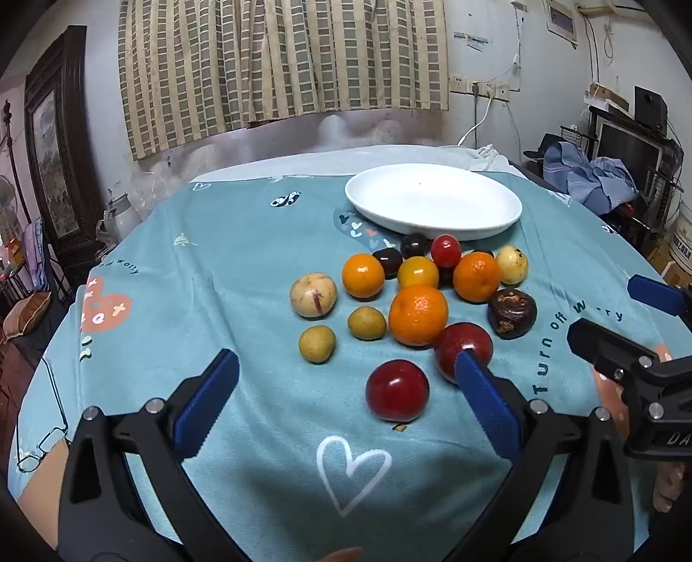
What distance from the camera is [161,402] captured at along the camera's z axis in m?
0.063

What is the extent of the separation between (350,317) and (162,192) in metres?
1.219

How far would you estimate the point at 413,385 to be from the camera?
136 mm

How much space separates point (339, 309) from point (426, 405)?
0.117 metres

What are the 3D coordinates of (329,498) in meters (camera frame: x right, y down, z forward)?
(-0.009, 0.123, 0.108)

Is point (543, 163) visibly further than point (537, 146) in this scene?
No

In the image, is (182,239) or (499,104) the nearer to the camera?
(182,239)

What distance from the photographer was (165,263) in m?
0.298

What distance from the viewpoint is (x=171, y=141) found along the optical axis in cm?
88.7

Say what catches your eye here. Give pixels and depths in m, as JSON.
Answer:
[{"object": "white oval plate", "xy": [432, 200], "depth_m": 0.386}, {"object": "dark brown wrinkled fruit", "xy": [512, 312], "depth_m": 0.180}]

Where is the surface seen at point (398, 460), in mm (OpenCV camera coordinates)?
(30, 106, 123)

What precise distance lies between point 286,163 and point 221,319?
52.4cm

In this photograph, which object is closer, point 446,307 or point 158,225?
point 446,307

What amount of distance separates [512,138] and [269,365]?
4.861 feet

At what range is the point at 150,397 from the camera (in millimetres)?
156

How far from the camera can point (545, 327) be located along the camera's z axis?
0.181 metres

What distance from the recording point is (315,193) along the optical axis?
0.430 meters

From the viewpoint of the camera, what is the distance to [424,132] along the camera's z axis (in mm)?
1067
